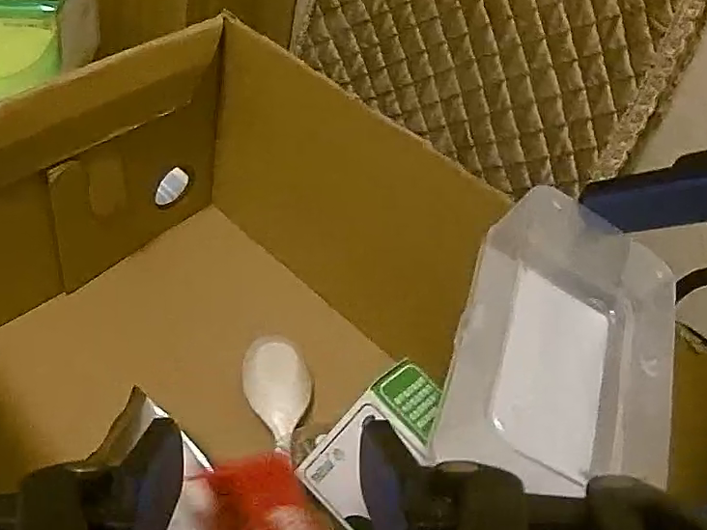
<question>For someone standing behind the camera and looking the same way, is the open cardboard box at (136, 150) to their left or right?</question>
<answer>left</answer>
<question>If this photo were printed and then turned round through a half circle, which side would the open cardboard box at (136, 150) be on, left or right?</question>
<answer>right</answer>
